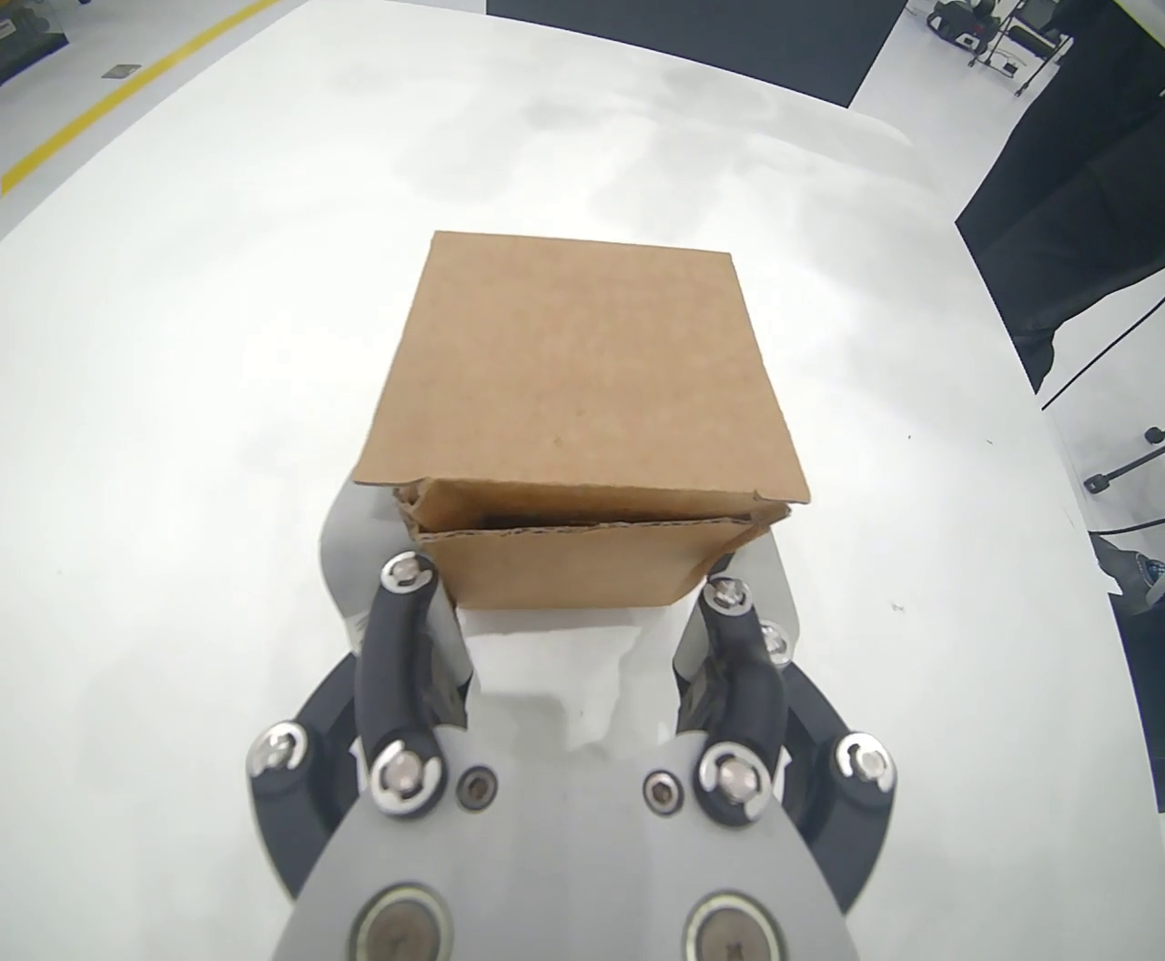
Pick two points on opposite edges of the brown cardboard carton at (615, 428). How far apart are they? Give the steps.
True size: about 8.3 cm
Opposite edges: (375, 415), (790, 439)
Size in pixels = sqrt((790 - 375)^2 + (439 - 415)^2) = 416 px
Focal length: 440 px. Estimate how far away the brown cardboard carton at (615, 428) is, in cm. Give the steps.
Distance from the camera = focal length * true size / size in pixels = 440 * 8.3 / 416 = 8.8 cm
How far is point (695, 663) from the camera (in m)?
0.092
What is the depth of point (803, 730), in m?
0.076
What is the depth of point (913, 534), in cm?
18.8
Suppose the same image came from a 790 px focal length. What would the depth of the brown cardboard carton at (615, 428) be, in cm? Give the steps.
Distance from the camera = focal length * true size / size in pixels = 790 * 8.3 / 416 = 15.8 cm
